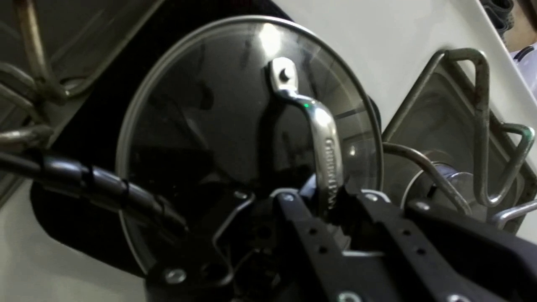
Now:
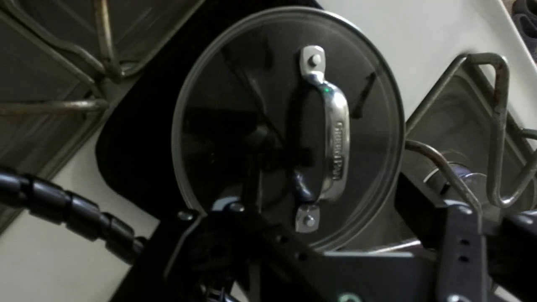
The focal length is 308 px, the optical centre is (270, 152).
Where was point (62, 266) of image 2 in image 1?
out of view
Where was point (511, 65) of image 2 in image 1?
[489, 59]
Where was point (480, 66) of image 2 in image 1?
[458, 62]
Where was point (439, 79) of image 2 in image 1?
[419, 77]
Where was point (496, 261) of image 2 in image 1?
on the gripper
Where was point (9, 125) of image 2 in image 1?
out of view
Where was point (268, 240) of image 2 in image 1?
on the gripper
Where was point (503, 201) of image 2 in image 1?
[491, 200]
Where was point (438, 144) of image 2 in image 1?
[420, 144]
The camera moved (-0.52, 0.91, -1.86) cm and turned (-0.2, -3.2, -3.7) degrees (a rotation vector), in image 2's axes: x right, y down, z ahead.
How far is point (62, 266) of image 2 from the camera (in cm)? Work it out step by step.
In image 1: out of view, so can't triangulate
Depth ≈ 18.1 cm
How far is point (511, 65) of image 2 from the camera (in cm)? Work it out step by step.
In image 1: (489, 59)
Lens distortion: small
Corrected for the turn = (489, 59) rotated by (0.2, 3.2, 3.7) degrees = (522, 69)
Shift in x = 522 − 511 = 11 px
Pixels from centre = 522 − 270 = 252 px
Depth = (focal length × move right − pixels from centre × move ahead) / shift = (308 × (-0.52) − 252 × (-1.86)) / 11 = (-160.16 − (-468.72)) / 11 = 308.56 / 11 = 28.1 cm
